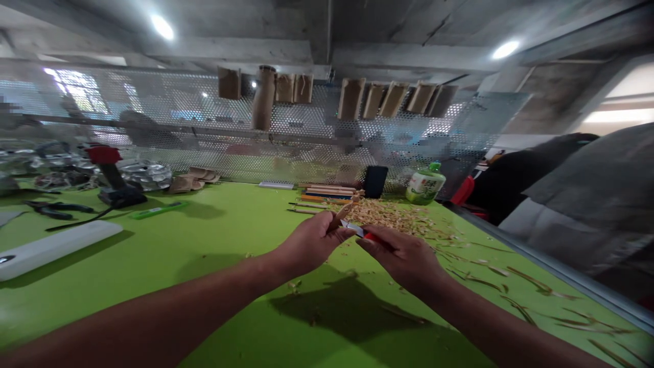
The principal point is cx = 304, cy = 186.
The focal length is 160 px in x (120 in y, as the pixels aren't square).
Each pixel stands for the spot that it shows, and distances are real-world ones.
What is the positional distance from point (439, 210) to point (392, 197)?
0.164 m

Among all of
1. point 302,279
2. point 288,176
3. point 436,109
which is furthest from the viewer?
point 288,176

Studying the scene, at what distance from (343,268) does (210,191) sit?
575mm

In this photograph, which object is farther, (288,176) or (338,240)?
(288,176)

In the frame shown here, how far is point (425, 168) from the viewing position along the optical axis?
2.117 feet

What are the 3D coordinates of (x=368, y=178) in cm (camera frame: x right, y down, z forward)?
(26.6, -4.5, 66.9)

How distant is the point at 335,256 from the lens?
0.348 m

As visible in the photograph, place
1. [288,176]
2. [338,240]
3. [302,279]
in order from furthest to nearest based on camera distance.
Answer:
[288,176] > [302,279] > [338,240]

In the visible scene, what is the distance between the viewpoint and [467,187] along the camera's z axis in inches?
52.88

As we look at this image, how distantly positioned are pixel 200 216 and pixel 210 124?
9.163m

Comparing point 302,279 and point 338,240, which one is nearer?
point 338,240

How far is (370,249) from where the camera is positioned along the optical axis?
22.6 centimetres

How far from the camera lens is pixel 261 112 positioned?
52.0cm

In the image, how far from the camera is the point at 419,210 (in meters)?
0.590

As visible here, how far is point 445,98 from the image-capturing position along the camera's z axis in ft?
1.706

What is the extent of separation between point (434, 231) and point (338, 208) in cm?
27.9

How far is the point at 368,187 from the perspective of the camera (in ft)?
2.197

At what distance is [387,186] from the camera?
78.2cm

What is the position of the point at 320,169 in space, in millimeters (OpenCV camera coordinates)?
(88, -121, 866)

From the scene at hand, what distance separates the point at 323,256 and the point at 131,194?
2.005 feet

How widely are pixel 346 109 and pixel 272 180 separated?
0.471 meters

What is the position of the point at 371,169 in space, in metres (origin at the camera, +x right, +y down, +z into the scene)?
(0.274, -0.092, 0.654)

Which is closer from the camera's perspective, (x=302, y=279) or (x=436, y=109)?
(x=302, y=279)
